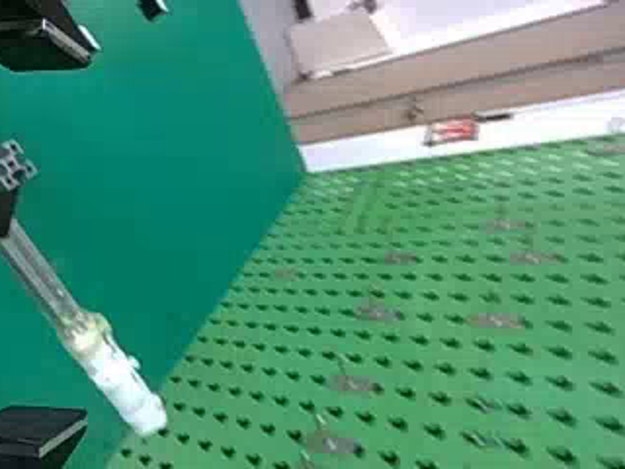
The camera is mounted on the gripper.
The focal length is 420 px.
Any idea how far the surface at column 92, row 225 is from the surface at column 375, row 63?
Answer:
199.3cm
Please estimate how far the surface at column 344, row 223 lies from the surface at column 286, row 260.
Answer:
17.3cm
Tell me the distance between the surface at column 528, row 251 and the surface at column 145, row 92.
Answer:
78.3cm
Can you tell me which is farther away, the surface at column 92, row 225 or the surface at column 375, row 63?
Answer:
the surface at column 375, row 63
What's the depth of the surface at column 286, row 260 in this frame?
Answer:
101.5cm
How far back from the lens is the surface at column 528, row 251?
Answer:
77.4cm
